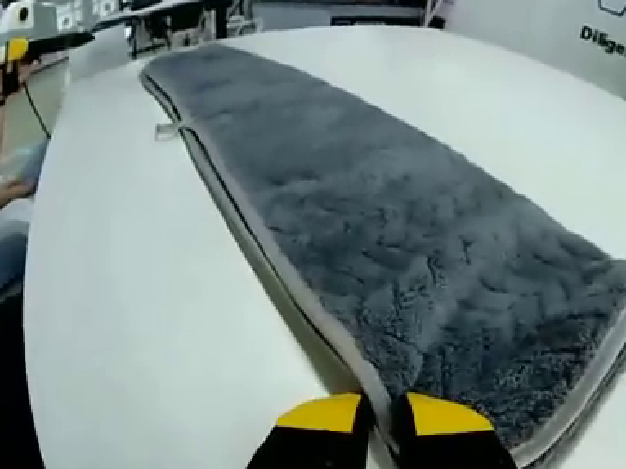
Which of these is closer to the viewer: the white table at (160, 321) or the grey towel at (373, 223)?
The white table
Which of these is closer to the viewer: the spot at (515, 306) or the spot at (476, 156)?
The spot at (515, 306)
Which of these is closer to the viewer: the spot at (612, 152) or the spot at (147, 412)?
The spot at (147, 412)
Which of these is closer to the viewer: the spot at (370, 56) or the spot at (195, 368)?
The spot at (195, 368)
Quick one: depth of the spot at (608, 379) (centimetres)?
~10.8 cm
